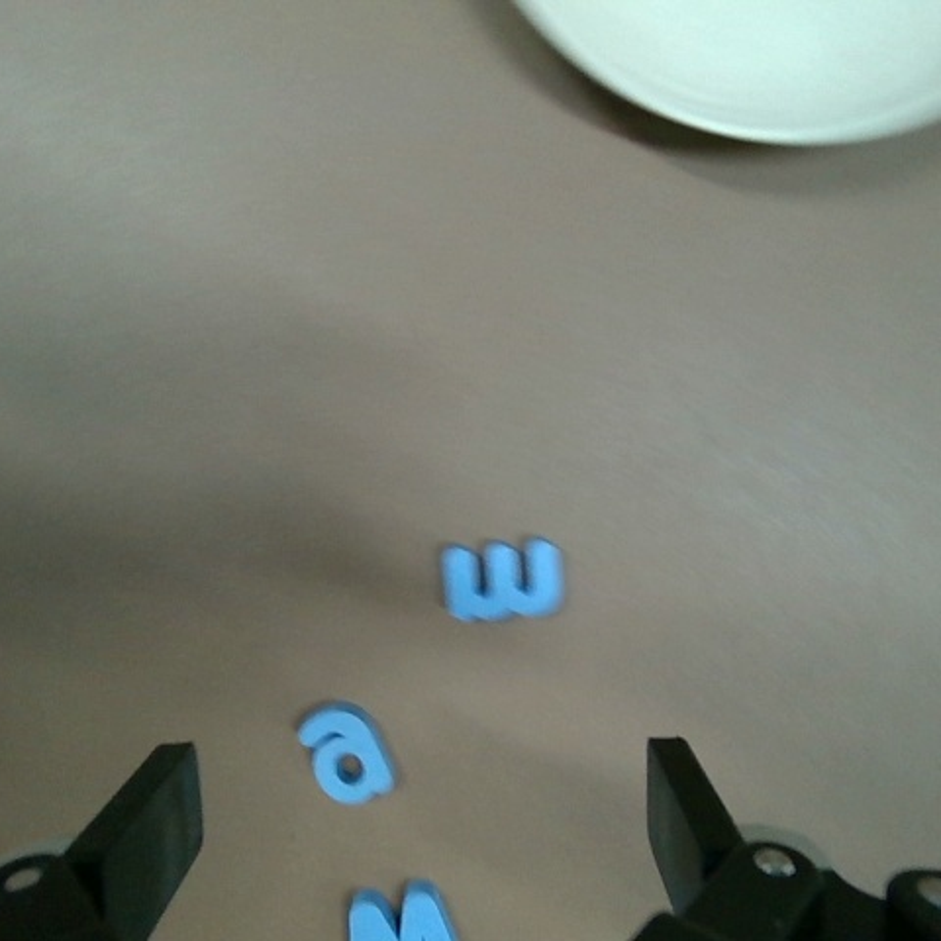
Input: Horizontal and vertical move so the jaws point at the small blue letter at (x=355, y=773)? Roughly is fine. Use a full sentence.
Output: The move is 3 cm to the left and 6 cm down.
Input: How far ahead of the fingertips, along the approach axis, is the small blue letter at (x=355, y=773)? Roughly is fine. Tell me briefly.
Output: About 9 cm.
